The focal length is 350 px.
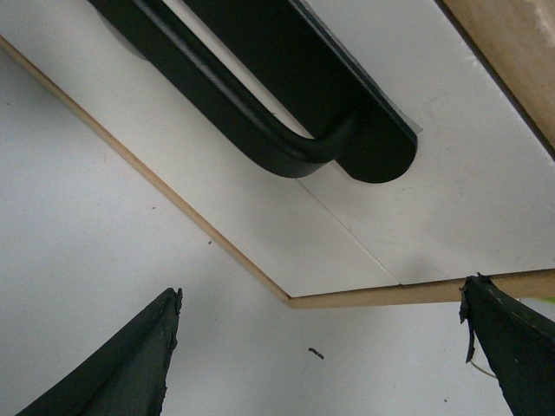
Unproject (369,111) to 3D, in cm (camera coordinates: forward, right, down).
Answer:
(9.3, 2.5, -2.7)

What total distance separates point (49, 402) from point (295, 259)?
142mm

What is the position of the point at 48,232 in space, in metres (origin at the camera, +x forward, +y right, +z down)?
(0.198, -0.133, 0.012)

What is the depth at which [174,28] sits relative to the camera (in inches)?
3.03

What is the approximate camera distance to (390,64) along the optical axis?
86 millimetres

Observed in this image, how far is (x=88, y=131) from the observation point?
0.736 feet

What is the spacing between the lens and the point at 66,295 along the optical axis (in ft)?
0.636

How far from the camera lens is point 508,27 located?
68mm

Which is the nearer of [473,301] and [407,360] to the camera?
[473,301]

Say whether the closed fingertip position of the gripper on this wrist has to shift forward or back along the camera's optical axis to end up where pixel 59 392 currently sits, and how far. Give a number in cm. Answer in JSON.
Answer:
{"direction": "back", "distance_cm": 3.6}

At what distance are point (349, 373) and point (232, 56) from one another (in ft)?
0.815

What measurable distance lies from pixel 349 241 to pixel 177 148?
99mm

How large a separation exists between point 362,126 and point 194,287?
0.172 metres

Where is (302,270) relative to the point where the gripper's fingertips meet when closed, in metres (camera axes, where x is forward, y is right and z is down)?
(0.099, 0.006, 0.011)

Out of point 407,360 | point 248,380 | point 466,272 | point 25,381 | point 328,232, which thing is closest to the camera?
point 466,272

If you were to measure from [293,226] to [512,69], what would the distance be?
112 mm

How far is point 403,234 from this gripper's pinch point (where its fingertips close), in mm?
50

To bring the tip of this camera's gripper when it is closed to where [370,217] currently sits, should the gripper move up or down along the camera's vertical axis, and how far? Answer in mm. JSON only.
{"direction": "up", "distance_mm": 20}

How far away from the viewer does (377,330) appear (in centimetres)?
29.3

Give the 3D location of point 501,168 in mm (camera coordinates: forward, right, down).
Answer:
(88, 58, -11)

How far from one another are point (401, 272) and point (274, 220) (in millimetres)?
65

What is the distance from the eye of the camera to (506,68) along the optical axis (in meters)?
0.073

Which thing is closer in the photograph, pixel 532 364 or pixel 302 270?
pixel 532 364

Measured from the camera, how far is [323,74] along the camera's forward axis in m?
0.092

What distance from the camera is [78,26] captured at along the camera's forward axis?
0.498 feet

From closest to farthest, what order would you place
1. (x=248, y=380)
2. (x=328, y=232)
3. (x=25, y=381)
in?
(x=328, y=232), (x=25, y=381), (x=248, y=380)

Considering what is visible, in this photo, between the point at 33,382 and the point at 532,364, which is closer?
the point at 532,364
